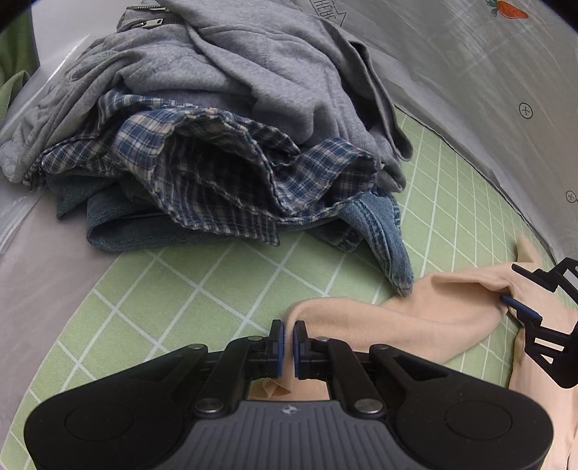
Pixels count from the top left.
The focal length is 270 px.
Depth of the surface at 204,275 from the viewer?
about 17.7cm
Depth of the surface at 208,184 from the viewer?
about 11.8cm
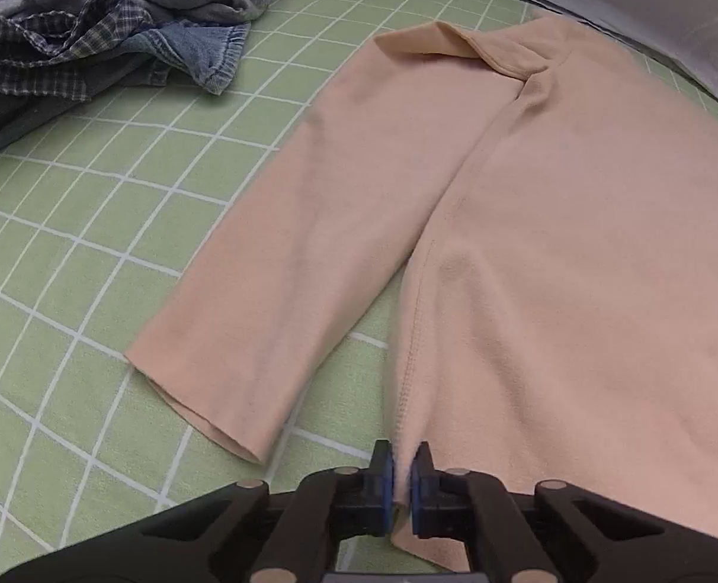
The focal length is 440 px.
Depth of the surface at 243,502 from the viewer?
about 8.1cm
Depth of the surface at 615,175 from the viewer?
about 23.6cm
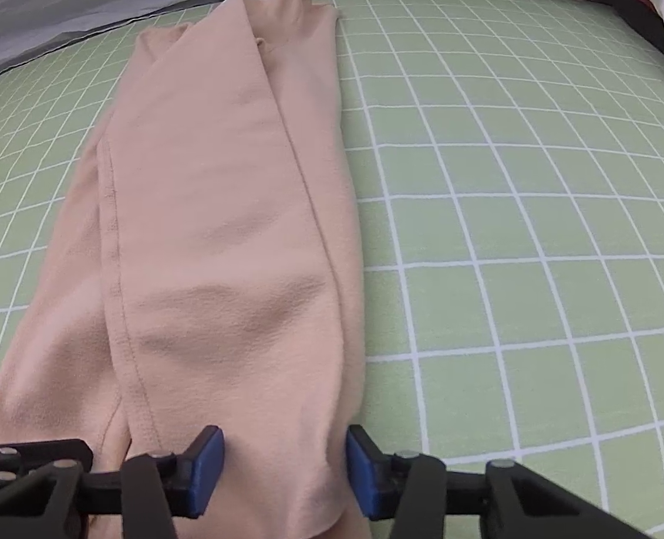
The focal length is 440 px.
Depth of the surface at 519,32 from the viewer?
about 38.5cm
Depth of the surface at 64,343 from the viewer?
about 16.5cm
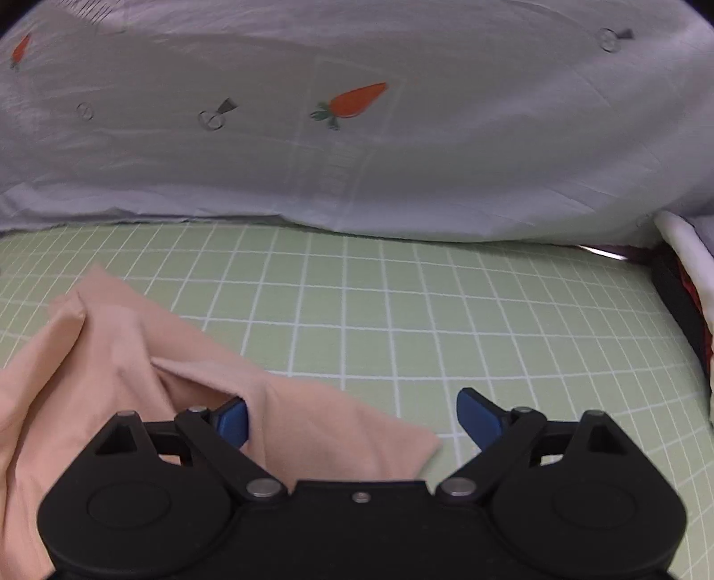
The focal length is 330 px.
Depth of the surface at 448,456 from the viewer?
about 20.0cm
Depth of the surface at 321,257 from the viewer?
about 32.8cm
